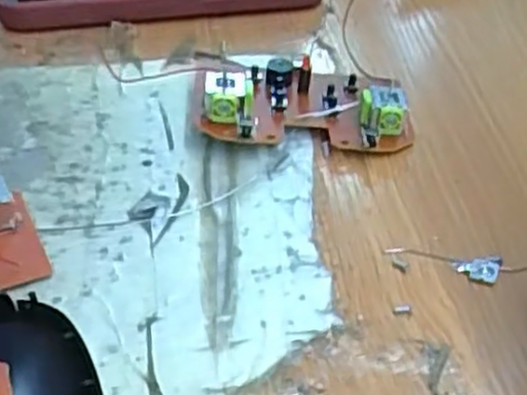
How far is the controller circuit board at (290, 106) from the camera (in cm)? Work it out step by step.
Endpoints: (198, 95), (409, 112)
Real span ≈ 8.8 cm
Span in pixels = √((409 - 198)² + (112 - 95)²) = 212 px
Focal length ≈ 750 px
Distance from the camera = focal length · real span / span in pixels = 750 · 8.8 / 212 = 31.1 cm
